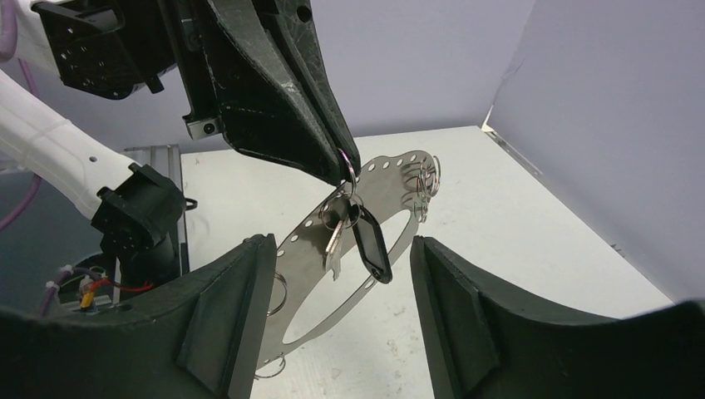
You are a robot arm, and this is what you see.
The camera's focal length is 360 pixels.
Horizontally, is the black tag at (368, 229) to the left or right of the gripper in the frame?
right
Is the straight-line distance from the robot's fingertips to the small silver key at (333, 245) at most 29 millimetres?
Yes
